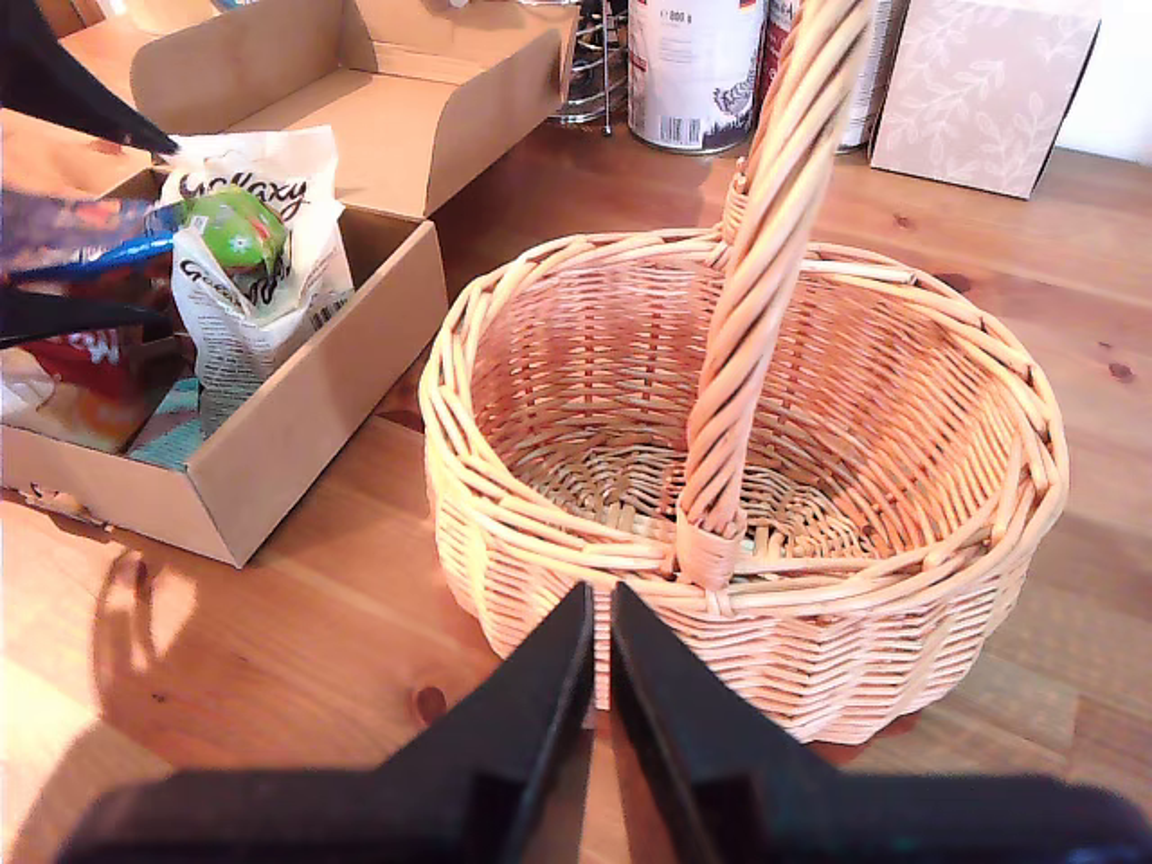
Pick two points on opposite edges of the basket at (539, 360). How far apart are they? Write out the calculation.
True span: about 21.7 cm
Edges: (441, 564), (971, 304)
Span in the image = sqrt((971 - 441)^2 + (564 - 304)^2) = 590 px
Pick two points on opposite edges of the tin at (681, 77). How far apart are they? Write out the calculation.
True span: about 9.4 cm
Edges: (629, 77), (755, 77)
Span in the image = 755 - 629 = 126 px
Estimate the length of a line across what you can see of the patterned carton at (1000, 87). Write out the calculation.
True span: about 11.2 cm
Edges: (897, 63), (1070, 104)
Span in the image = sqrt((1070 - 897)^2 + (104 - 63)^2) = 178 px
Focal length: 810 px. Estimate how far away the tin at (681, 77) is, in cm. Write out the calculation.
Distance = focal length * true span / span in the image = 810 * 9.4 / 126 = 60.4 cm
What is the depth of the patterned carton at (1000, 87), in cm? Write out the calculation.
Distance = focal length * true span / span in the image = 810 * 11.2 / 178 = 51.0 cm
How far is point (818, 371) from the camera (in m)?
0.369
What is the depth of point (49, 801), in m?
0.301
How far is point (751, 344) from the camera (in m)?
0.164
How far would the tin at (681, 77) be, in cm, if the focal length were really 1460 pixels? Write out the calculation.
Distance = focal length * true span / span in the image = 1460 * 9.4 / 126 = 108.9 cm
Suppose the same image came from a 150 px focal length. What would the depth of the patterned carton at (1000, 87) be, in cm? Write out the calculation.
Distance = focal length * true span / span in the image = 150 * 11.2 / 178 = 9.4 cm
